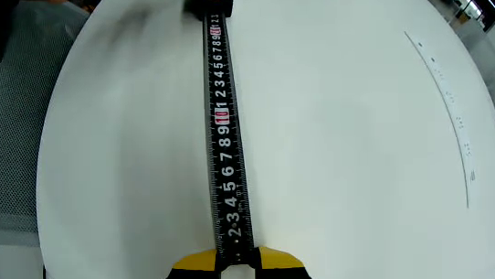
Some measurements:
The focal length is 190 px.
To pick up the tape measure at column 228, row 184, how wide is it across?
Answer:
I'd say 0.8 inches.
